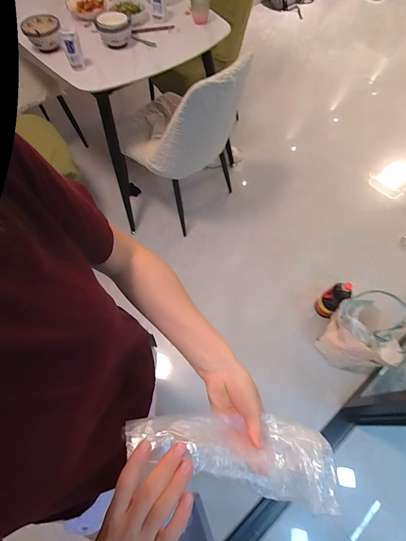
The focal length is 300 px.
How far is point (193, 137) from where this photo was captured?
3.762ft

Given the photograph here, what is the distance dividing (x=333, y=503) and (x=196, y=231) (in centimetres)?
151.8

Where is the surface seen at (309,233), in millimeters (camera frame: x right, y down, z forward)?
(665, -231, 1874)

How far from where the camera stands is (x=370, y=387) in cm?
130.0

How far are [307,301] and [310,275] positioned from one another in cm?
16.1

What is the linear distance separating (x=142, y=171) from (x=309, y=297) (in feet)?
4.278

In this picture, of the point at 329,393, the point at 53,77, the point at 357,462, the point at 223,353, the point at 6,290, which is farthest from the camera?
the point at 357,462

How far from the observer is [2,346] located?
0.223 metres

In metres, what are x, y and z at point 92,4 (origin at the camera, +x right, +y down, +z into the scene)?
(-0.477, -1.147, 1.292)

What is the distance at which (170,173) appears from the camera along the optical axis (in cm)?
136.8

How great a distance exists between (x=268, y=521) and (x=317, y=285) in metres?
1.055

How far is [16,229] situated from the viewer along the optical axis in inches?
9.15

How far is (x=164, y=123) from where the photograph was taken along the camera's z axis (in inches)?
57.79

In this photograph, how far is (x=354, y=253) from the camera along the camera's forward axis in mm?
1640

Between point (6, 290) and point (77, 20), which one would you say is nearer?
point (6, 290)

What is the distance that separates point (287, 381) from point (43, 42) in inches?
68.61

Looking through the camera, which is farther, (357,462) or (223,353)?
(357,462)

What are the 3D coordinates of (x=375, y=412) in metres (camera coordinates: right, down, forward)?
(0.639, 0.528, 1.113)

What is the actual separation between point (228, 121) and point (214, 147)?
10.9 centimetres

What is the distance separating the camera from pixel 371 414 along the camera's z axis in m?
1.124

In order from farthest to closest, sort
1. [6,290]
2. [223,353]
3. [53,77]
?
1. [53,77]
2. [223,353]
3. [6,290]

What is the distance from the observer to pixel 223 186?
1923 millimetres

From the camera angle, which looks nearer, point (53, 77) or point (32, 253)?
point (32, 253)
